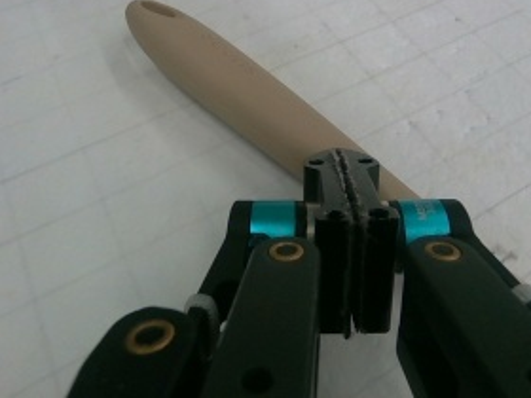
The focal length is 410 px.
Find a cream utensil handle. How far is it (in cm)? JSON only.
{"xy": [213, 71], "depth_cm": 11.7}
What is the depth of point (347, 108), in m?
0.137
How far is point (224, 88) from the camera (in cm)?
11.4
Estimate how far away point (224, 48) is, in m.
0.126
